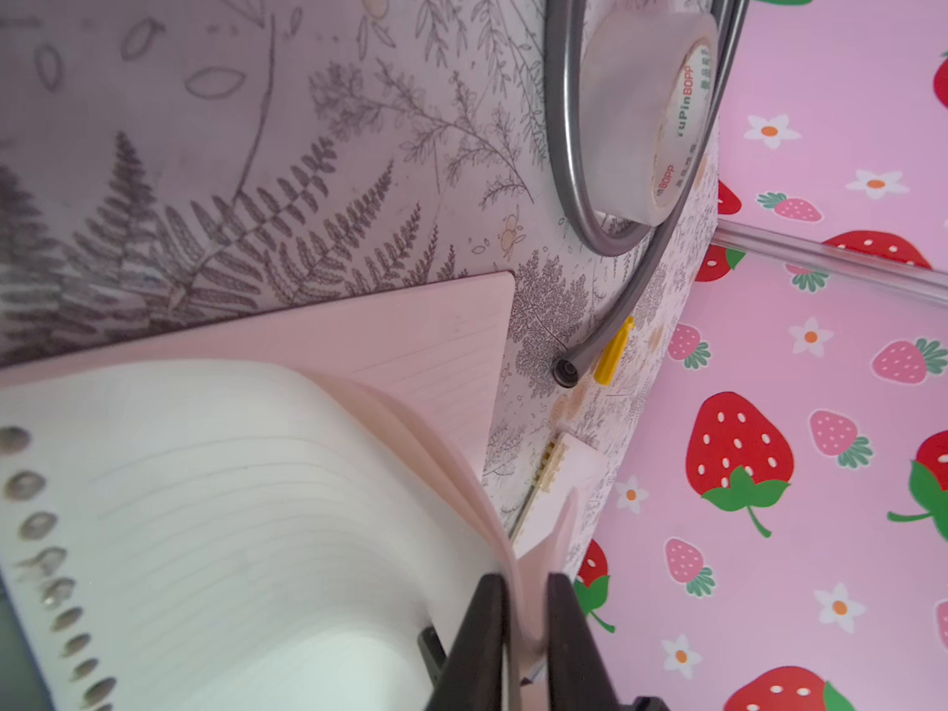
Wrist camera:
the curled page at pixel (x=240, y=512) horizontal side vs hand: left
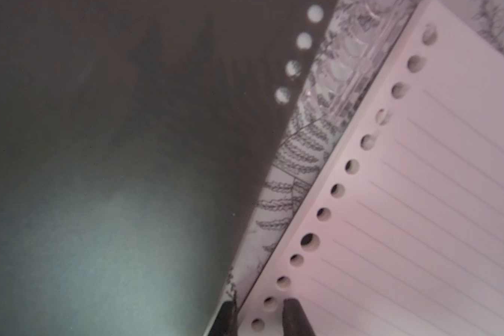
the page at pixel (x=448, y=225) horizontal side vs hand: right
